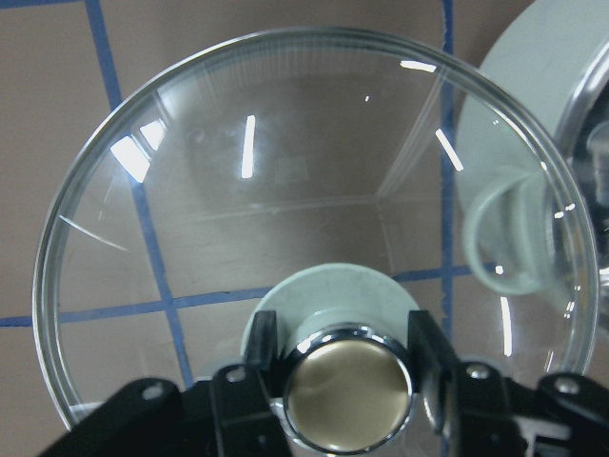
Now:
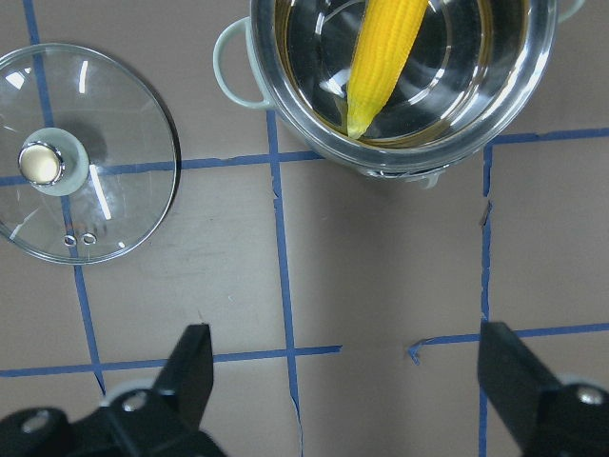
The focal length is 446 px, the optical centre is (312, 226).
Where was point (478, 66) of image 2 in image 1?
out of view
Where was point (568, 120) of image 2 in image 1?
out of view
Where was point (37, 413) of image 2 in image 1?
on the gripper
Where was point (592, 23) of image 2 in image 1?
out of view
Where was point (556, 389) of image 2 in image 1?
on the gripper
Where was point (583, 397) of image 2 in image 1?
on the gripper
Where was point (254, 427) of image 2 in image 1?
out of view
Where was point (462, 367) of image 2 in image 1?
out of view
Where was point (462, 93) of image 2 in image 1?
out of view
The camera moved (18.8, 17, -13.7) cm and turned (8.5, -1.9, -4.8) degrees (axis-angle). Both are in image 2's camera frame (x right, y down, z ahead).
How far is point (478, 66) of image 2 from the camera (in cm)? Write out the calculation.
Same point in image 1: out of view, so can't triangulate
Depth: about 40.4 cm
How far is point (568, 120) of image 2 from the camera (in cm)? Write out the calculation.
Same point in image 1: out of view, so can't triangulate
Depth: about 48.9 cm
